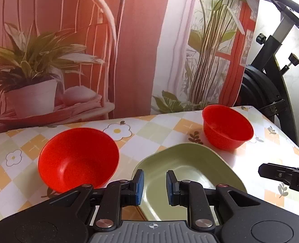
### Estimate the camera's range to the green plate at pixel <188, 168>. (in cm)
About 25.4 centimeters.

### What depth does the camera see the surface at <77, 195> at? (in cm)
About 8.2 centimeters.

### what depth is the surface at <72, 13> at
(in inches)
About 10.4 inches.

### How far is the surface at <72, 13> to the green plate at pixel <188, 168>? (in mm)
About 368 millimeters.

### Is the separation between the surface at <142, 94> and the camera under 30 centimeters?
No.

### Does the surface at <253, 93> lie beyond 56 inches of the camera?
No.

